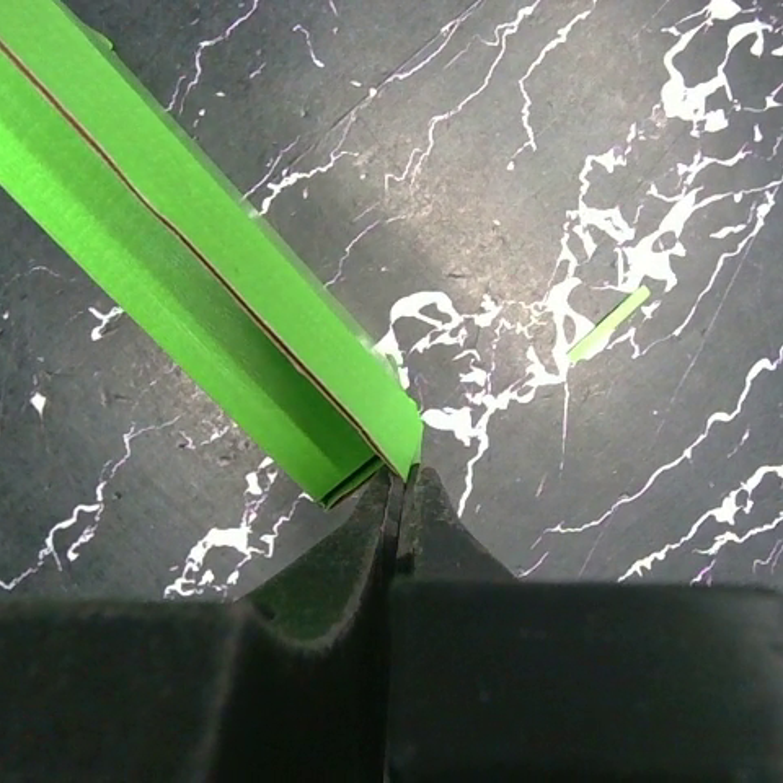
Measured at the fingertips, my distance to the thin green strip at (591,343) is 11 centimeters.
